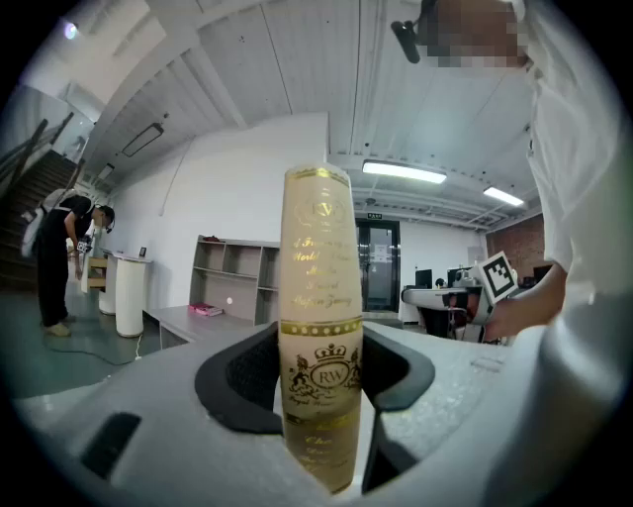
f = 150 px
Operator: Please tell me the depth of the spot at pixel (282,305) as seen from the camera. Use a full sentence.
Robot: The estimated depth of the spot at pixel (282,305) from the camera is 0.087 m.
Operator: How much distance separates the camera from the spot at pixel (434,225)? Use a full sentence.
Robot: In camera coordinates, the spot at pixel (434,225) has a depth of 3.662 m.
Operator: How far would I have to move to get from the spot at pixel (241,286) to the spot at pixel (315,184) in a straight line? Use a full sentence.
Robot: Taking depth into account, the spot at pixel (241,286) and the spot at pixel (315,184) are 1.190 m apart.
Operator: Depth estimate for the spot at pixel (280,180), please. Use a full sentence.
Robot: The spot at pixel (280,180) is at a depth of 1.223 m.
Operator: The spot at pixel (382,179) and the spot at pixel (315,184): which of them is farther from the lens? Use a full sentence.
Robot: From the camera's viewpoint, the farther of the spot at pixel (382,179) and the spot at pixel (315,184) is the spot at pixel (382,179).
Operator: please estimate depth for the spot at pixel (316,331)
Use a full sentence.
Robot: The distance from the camera to the spot at pixel (316,331) is 0.076 m.
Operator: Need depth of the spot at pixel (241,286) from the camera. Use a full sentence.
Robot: The range from the camera to the spot at pixel (241,286) is 1.076 m.
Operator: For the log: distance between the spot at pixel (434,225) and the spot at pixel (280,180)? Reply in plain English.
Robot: Straight-line distance, the spot at pixel (434,225) to the spot at pixel (280,180): 4.467 m.
